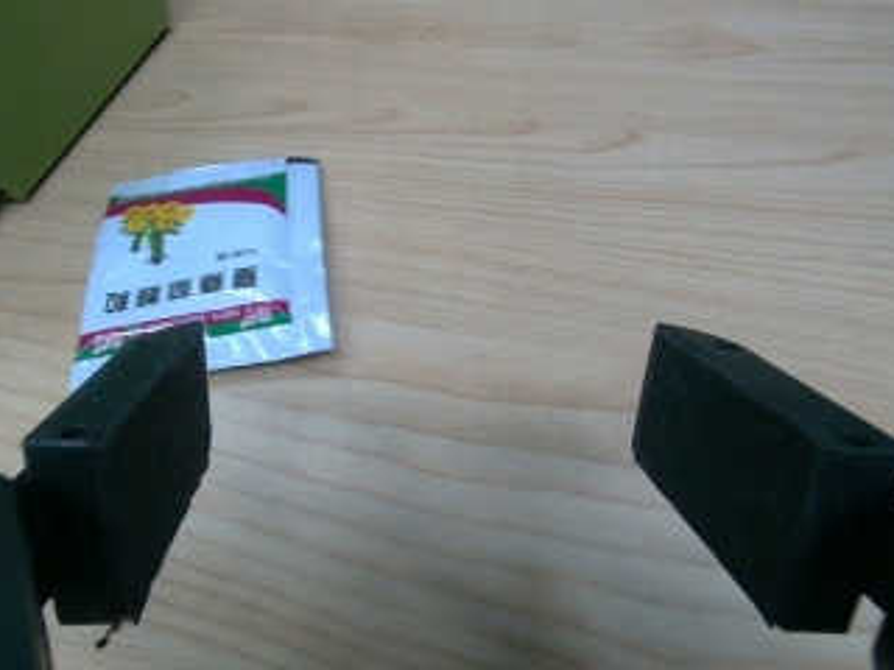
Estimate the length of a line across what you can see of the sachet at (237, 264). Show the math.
Real size ≈ 6.7 cm
Edge pixels: (88, 284), (324, 254)
Apparent size = √((324 − 88)² + (284 − 254)²) = 238 px
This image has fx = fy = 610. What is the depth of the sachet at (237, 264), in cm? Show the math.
Distance = focal length × real size ÷ apparent size = 610 × 6.7 ÷ 238 = 17.2 cm
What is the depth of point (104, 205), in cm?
20.0
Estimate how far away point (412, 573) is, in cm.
12.4
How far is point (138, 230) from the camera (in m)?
0.181
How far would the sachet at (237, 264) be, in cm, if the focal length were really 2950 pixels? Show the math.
Distance = focal length × real size ÷ apparent size = 2950 × 6.7 ÷ 238 = 83.0 cm
